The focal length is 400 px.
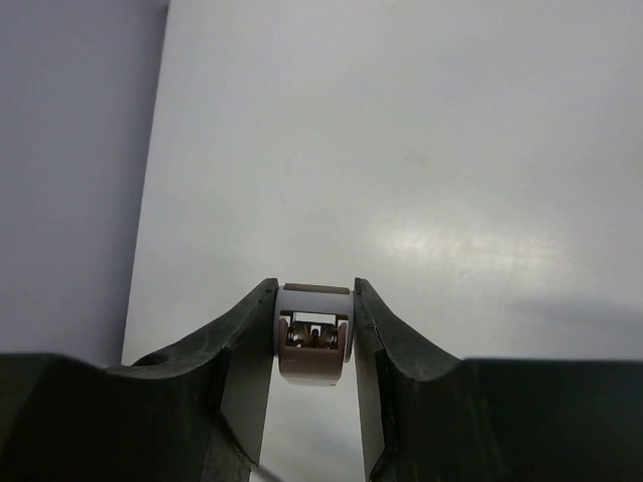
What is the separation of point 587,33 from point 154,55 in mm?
738

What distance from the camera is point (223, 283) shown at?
558 millimetres

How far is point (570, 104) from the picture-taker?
1.017ft

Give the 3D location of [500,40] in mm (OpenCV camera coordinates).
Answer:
(152, -176, 348)

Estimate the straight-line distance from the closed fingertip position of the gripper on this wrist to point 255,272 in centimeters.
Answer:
38.2

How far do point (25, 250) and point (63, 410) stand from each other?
76.8 centimetres

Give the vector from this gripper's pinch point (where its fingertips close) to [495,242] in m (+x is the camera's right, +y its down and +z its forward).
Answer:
(0.147, -0.015, 0.187)

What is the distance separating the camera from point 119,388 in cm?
3.2

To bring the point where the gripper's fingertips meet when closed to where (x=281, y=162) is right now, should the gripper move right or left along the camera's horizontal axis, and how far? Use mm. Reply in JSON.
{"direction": "left", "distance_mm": 56}

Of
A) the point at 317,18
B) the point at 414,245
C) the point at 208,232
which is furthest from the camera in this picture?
the point at 208,232

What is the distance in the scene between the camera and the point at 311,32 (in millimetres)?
492

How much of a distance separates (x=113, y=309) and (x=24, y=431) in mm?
829

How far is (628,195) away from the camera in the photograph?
0.283 metres

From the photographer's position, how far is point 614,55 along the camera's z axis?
29.5cm

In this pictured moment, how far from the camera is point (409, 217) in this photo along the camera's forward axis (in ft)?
1.275

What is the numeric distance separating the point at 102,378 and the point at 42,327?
79.9 cm

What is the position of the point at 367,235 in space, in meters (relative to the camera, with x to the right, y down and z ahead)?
(0.039, -0.003, 0.418)

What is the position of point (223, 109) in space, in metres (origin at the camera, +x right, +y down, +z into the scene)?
(-0.161, -0.193, 0.592)

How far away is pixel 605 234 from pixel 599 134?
0.252 ft

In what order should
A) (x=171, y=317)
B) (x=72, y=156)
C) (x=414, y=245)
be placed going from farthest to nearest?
(x=72, y=156)
(x=171, y=317)
(x=414, y=245)

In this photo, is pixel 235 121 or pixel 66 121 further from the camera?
pixel 66 121

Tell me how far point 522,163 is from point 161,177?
58.4 centimetres

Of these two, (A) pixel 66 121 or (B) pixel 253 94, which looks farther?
(A) pixel 66 121

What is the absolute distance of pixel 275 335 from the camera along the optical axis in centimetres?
9.0

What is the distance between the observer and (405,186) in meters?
0.395

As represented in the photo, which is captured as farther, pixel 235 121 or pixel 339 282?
pixel 235 121

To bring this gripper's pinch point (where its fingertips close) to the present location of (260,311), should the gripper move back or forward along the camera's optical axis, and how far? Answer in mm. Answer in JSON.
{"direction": "back", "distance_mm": 42}
